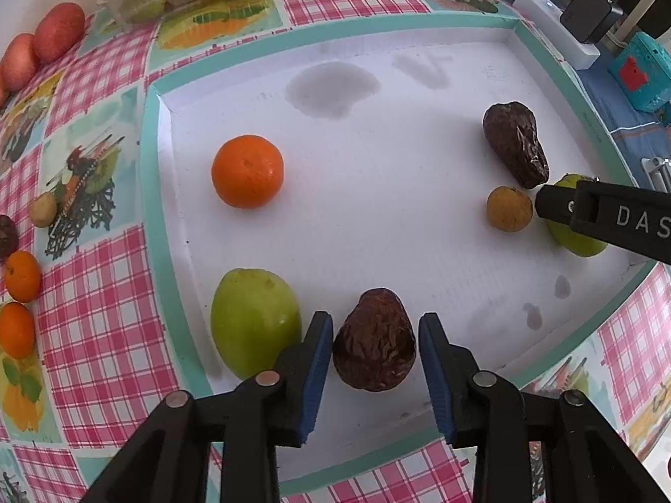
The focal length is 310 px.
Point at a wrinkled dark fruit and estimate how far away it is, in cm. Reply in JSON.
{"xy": [374, 345], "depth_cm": 11.1}
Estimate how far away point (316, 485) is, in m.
0.097
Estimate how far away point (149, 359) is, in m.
0.126
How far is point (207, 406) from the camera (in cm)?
6.6
